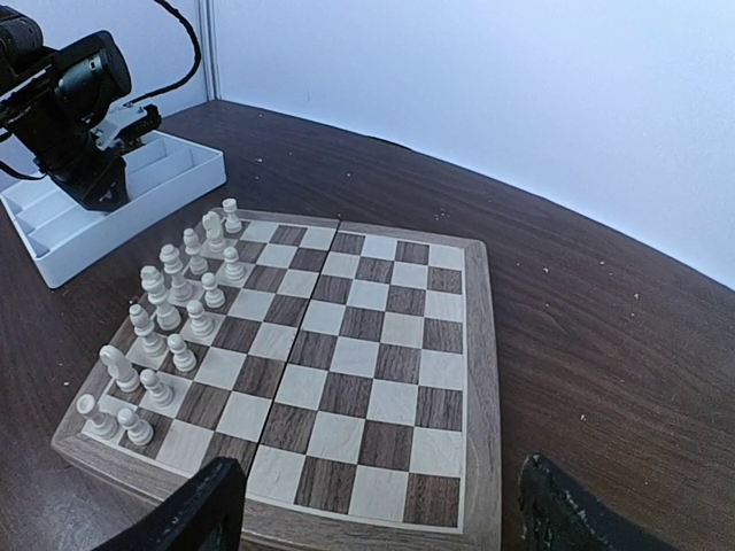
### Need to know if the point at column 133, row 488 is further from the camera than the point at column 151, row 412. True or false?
False.

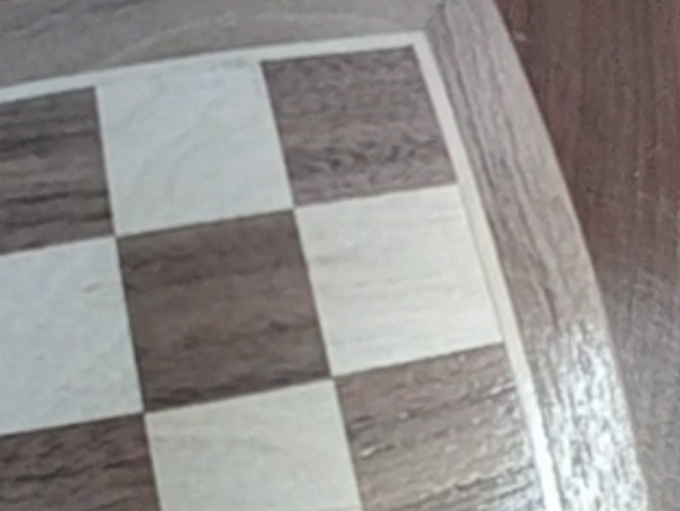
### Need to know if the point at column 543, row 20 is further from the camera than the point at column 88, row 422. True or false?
True.

